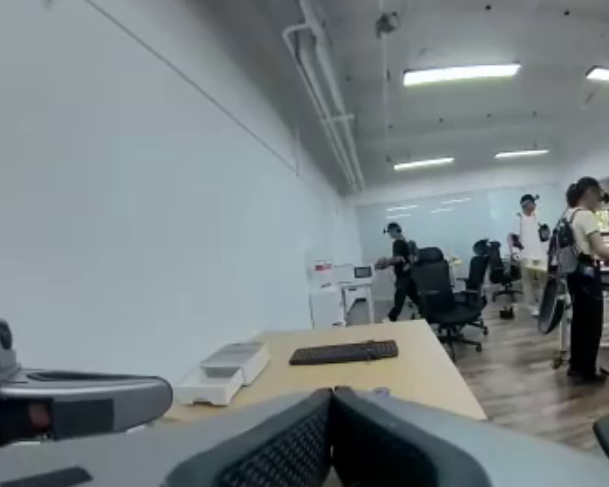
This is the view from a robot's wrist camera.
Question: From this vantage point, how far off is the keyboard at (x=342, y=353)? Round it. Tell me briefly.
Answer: From the lens, the keyboard at (x=342, y=353) is about 104 cm away.

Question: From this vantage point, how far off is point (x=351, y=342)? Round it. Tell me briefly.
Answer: From the lens, point (x=351, y=342) is about 122 cm away.

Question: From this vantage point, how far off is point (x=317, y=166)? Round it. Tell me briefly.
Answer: From the lens, point (x=317, y=166) is about 393 cm away.

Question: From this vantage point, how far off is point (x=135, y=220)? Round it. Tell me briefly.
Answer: From the lens, point (x=135, y=220) is about 88 cm away.

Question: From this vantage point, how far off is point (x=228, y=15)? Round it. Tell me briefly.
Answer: From the lens, point (x=228, y=15) is about 162 cm away.

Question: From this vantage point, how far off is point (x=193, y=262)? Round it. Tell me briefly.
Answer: From the lens, point (x=193, y=262) is about 115 cm away.

